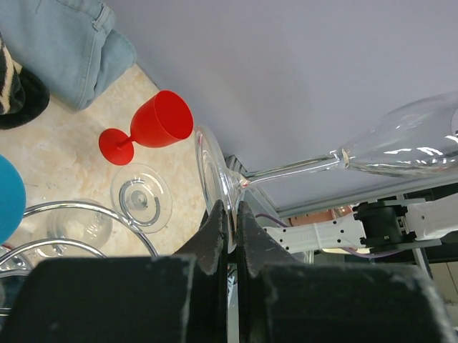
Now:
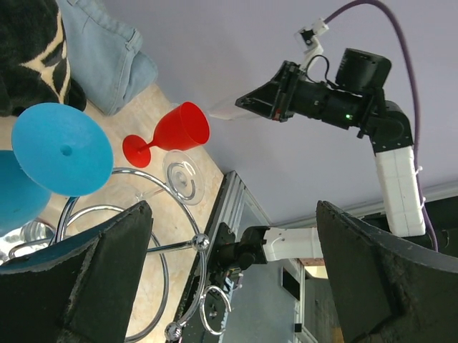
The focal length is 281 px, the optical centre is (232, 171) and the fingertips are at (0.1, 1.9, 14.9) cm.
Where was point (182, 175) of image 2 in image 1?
[141, 194]
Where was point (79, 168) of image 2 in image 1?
out of view
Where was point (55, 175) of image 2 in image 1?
out of view
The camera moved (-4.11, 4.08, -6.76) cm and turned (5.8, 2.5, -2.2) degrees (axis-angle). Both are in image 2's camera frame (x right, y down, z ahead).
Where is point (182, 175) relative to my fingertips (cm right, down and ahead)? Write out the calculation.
In image 1: (141, 194)
Lens distortion: small
Without the rotation = (141, 194) rotated by (-5.8, -2.5, 2.2) degrees = (125, 220)
Disparity in x = 125 - 182 = -57 px
Pixels from centre = 125 - 232 = -107 px
Depth = (focal length * move right - pixels from centre * move ahead) / disparity = (281 * (-4.11) - (-107) * (-6.76)) / (-57) = (-1154.91 - 723.32) / (-57) = -1878.23 / (-57) = 33.0 cm
Right of the camera = (x - centre x) * depth / focal length = (182 - 232) * 33.0 / 281 = -5.9 cm
Down from the camera = (y - centre y) * depth / focal length = (175 - 171) * 33.0 / 281 = 0.5 cm
Offset = (right, down, depth) - fingertips = (-5.9, 0.5, 33.0) - (0.1, 1.9, 14.9) = (-6.0, -1.4, 18.1) cm
Would the fingertips close on that exact spot? no
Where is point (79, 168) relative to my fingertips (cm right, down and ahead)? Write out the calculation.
In image 1: out of view, so can't triangulate
Depth by eye ≈ 21.4 cm
Right of the camera ≈ -11.8 cm
Down from the camera ≈ -0.2 cm
Offset = (right, down, depth) - fingertips = (-11.8, -0.2, 21.4) - (0.1, 1.9, 14.9) = (-11.9, -2.1, 6.5) cm
Would the fingertips close on that exact spot? no
